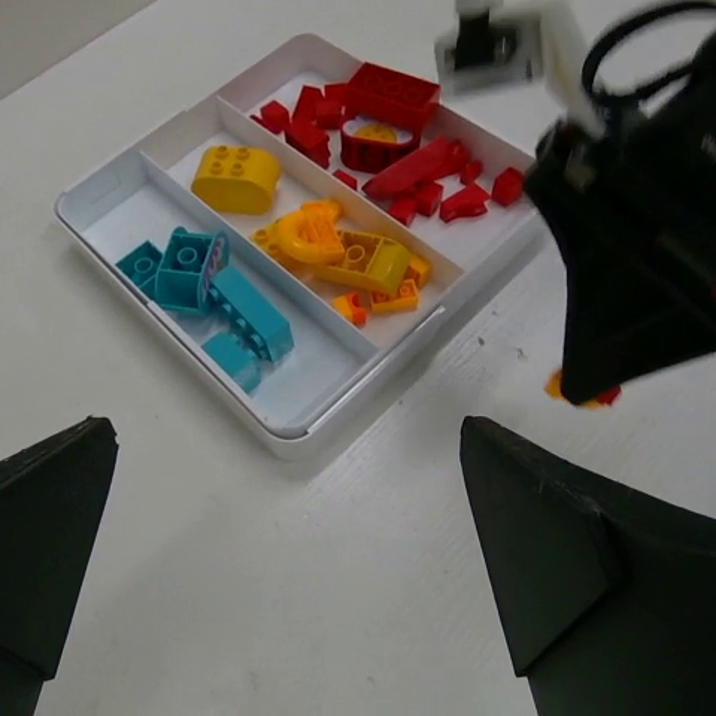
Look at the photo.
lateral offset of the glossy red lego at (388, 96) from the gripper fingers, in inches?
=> right by 2.7 in
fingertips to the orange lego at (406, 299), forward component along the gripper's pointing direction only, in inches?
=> 7.8 in
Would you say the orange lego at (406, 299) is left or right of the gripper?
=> right
